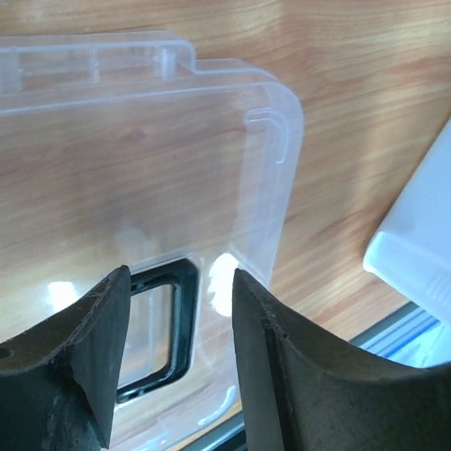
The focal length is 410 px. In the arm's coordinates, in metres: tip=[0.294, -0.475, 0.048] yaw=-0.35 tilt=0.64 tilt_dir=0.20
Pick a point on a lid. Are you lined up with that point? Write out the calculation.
Lid: at (96, 155)
Going straight down, the gripper lands at: (136, 232)
Gap right in the picture: about -0.015 m
Gap up in the picture: about 0.039 m
Picture right, in the arm's axes = (cos(yaw), sin(yaw)) = (cos(-0.35), sin(-0.35)) = (0.939, -0.343)
Picture up, in the arm's axes = (-sin(yaw), cos(yaw)) = (0.343, 0.939)
Move = gap right * picture right + gap up * picture up = -0.015 * (0.939, -0.343) + 0.039 * (0.343, 0.939) = (-0.001, 0.042) m
Target = tip + move = (0.294, -0.475) + (-0.001, 0.042) = (0.293, -0.433) m
Distance to move = sqrt((-0.001)^2 + 0.042^2) = 0.042 m
Lined up (within 0.02 m)? 0.042 >= 0.02, so no
